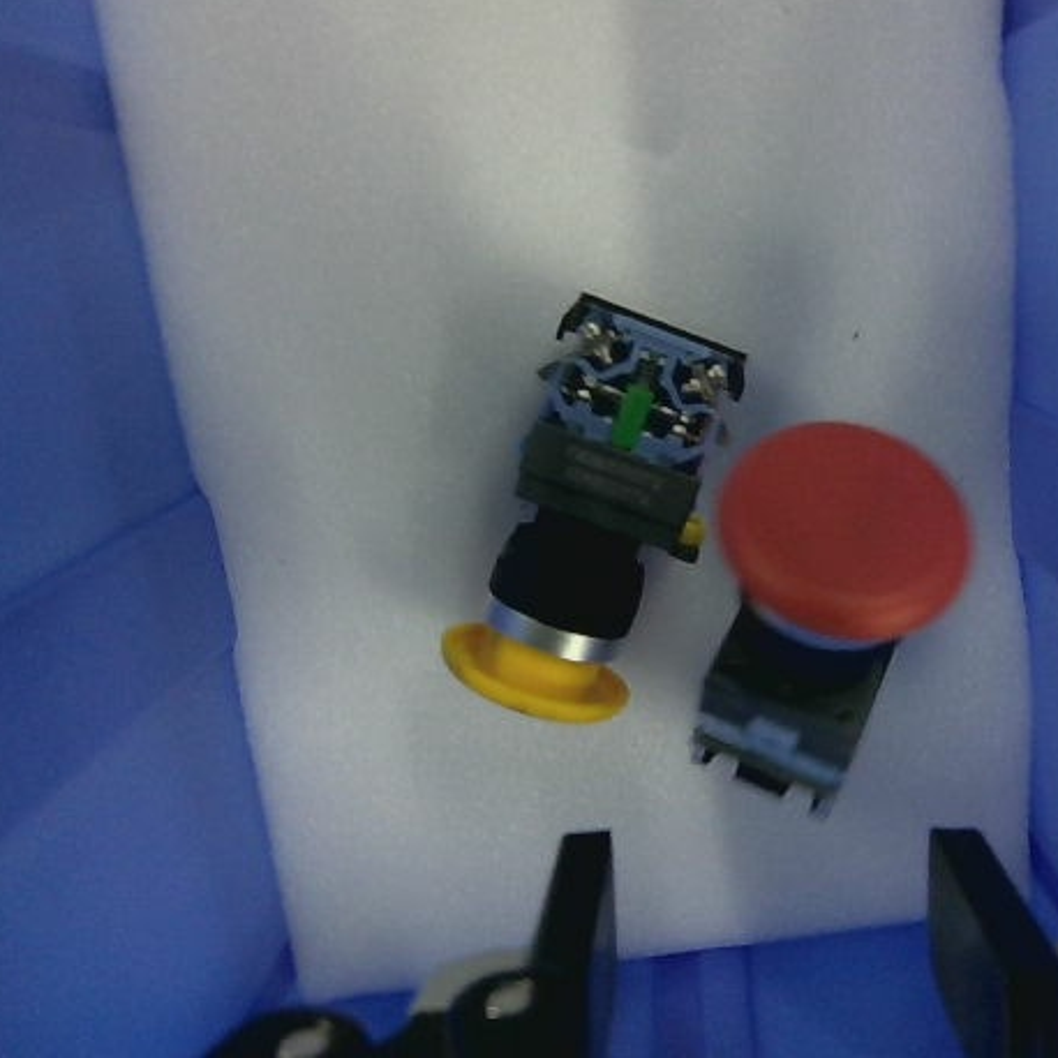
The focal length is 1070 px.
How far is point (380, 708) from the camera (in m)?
0.240
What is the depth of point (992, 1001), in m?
0.127
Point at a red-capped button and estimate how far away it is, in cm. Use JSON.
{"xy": [848, 539], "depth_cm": 18.7}
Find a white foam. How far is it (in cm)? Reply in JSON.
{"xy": [400, 146], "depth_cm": 21.5}
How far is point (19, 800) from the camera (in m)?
0.159
